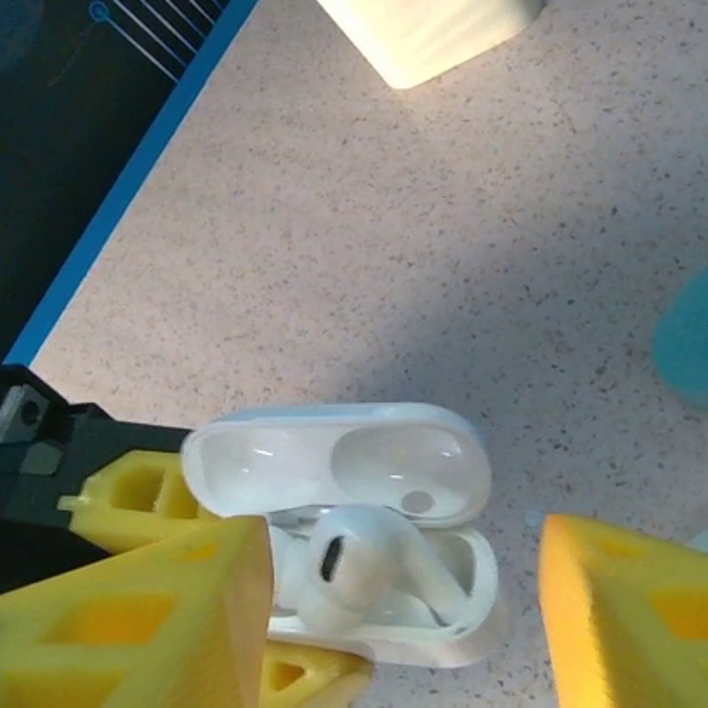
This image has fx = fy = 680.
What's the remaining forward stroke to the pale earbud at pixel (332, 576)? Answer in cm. 1.3 cm.
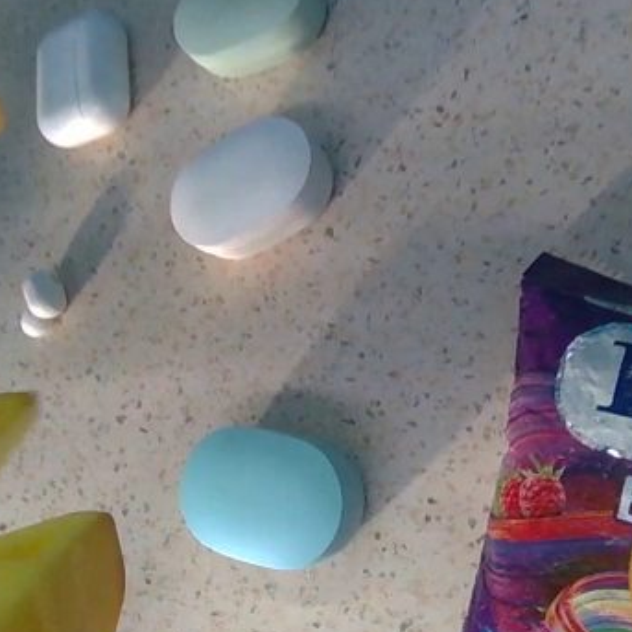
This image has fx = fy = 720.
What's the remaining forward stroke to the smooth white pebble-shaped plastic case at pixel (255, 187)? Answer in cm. 16.9 cm.
